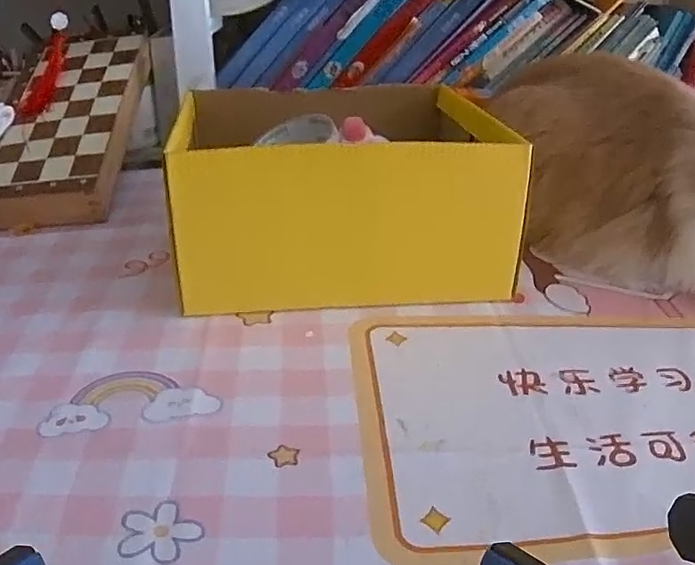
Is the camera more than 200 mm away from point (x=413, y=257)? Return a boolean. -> True
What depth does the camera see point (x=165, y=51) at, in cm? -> Approximately 76.4 cm.
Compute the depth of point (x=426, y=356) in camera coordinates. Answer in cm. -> About 41.5 cm.
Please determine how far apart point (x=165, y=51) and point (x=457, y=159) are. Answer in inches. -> Somewhere around 19.3 in.
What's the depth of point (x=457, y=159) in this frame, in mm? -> Estimated at 425 mm.
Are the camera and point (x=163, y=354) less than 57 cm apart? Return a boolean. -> True
